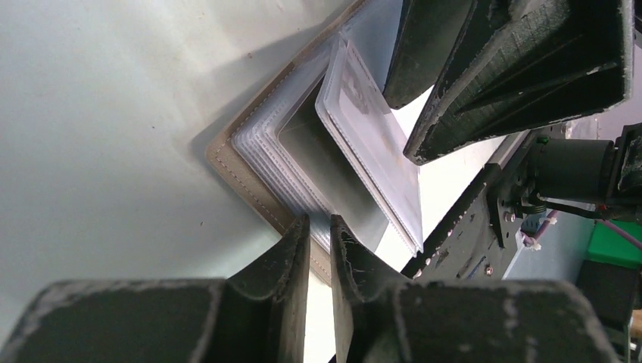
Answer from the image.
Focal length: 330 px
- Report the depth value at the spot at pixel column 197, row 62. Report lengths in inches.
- I'd say 4.7 inches.
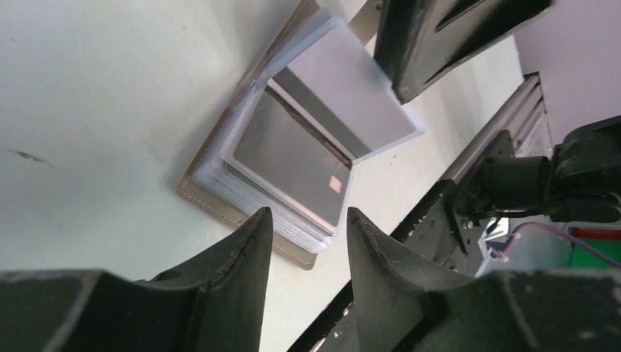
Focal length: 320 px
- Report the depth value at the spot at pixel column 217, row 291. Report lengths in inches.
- I'd say 2.4 inches.
